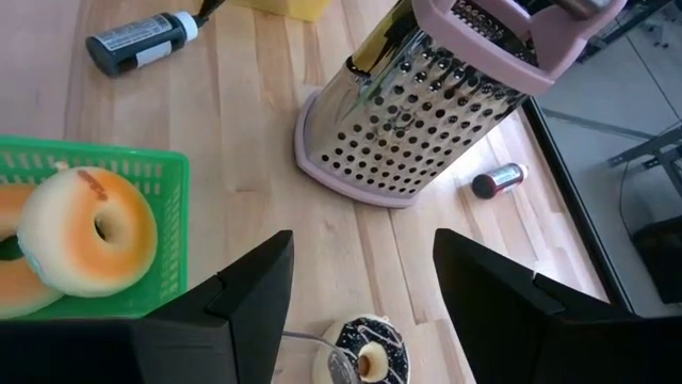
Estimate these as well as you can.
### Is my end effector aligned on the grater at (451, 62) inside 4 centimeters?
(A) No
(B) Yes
A

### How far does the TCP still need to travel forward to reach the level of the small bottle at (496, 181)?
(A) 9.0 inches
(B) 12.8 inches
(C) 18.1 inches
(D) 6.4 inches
B

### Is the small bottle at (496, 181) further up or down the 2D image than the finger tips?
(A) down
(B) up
B

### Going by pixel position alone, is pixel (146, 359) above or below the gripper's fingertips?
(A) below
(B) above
A

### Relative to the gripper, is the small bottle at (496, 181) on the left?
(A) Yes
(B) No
B

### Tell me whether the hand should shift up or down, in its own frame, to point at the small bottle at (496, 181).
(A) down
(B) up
A

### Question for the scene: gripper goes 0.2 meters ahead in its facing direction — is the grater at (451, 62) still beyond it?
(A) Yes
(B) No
B

